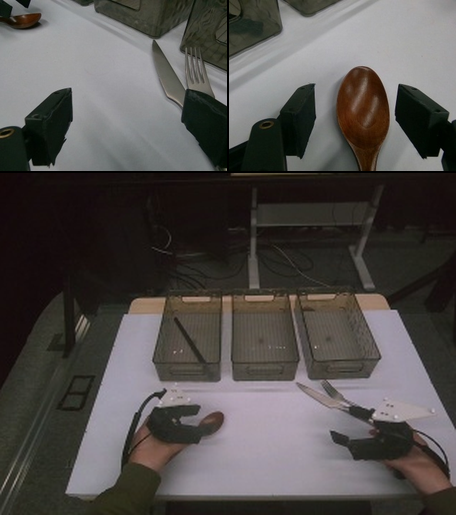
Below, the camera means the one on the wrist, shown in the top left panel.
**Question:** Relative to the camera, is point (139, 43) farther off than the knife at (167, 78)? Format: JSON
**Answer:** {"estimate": true}

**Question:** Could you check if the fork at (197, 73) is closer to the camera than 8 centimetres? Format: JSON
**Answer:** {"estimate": false}

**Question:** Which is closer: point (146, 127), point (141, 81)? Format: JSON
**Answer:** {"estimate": "point (146, 127)"}

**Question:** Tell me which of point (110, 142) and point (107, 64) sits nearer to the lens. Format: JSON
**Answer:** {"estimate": "point (110, 142)"}

